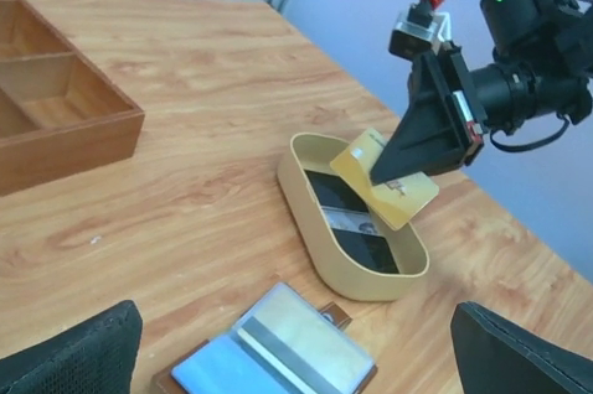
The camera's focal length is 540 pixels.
> Estimate the distance between the fingertips and the gold credit card @ 401,196. Measure in mm. Return JSON.
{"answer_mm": 335}
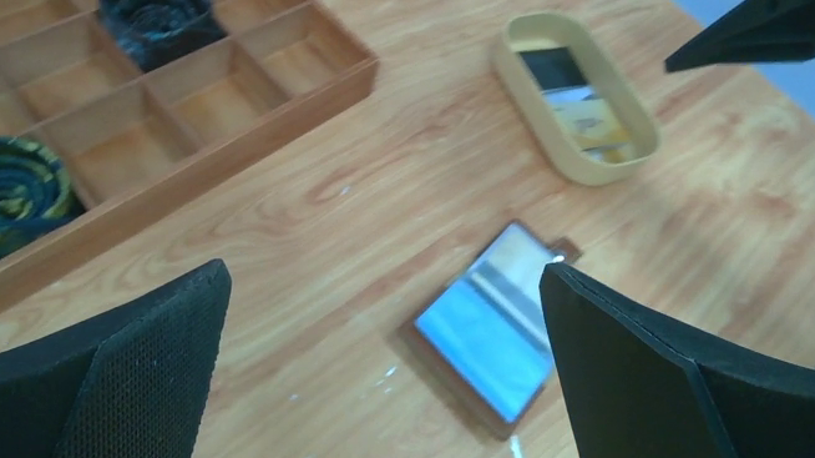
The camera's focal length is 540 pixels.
> Estimate the distance between the fingertips and the dark dotted cloth @ 155,6. Measure in mm. Return JSON.
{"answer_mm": 406}
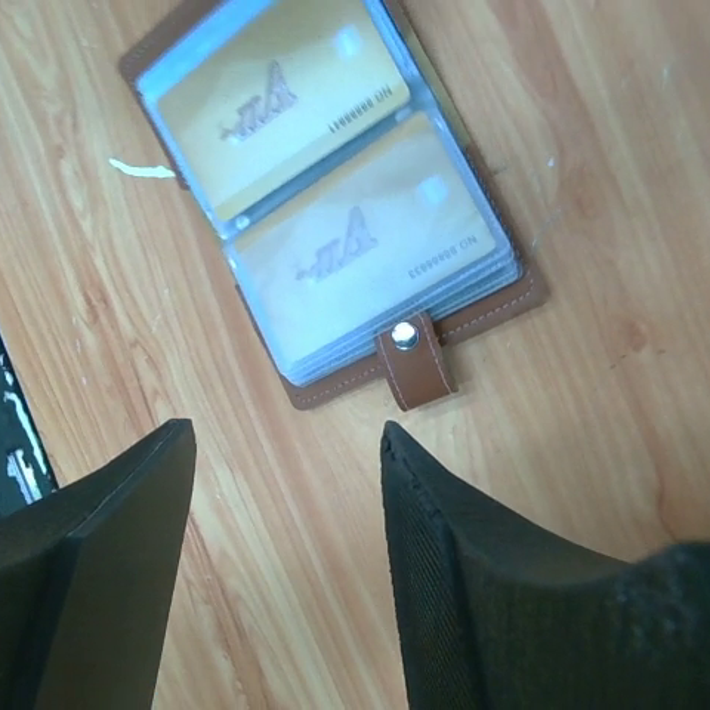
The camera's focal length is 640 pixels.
> Estimate the distance between the fingertips and the gold credit card @ 301,82. Measure in mm. Return JSON.
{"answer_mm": 136}
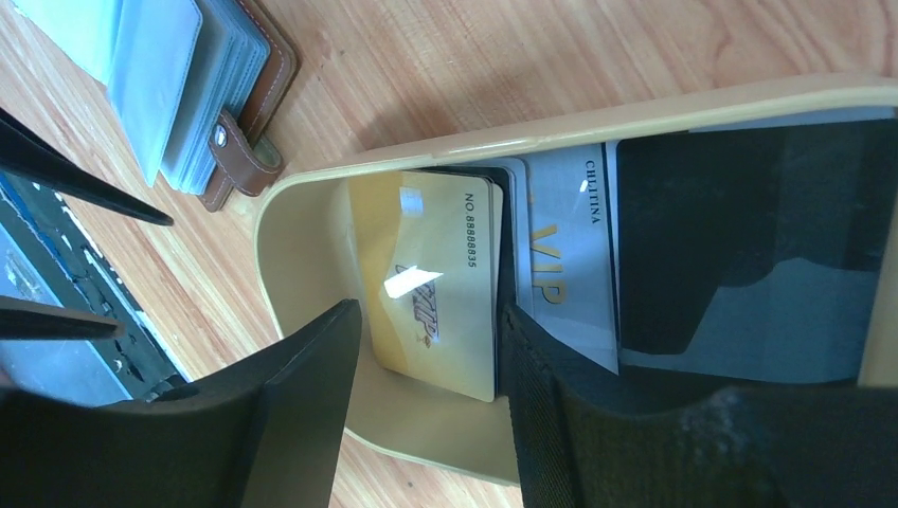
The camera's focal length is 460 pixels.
> Estimate the distance between the fingertips and the pale VIP card @ 421,212. Measure in mm. Return JSON.
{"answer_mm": 32}
